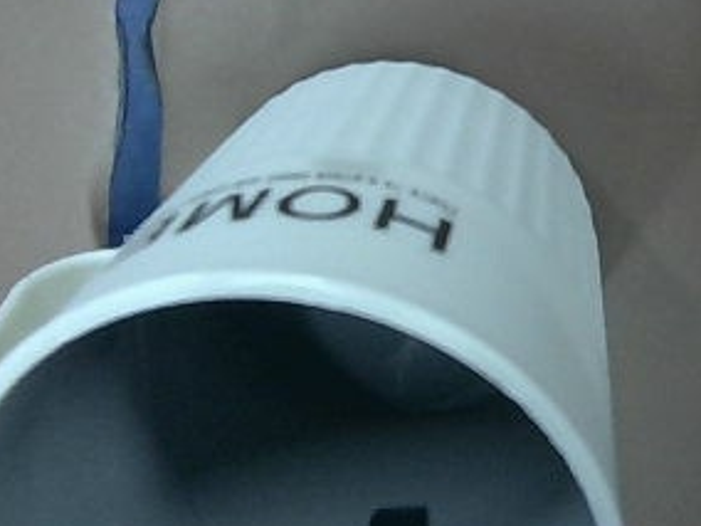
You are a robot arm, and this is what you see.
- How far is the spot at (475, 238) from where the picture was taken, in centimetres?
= 14.6
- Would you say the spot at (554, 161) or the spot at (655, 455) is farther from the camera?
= spot at (655, 455)
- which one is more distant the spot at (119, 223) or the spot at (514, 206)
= spot at (119, 223)
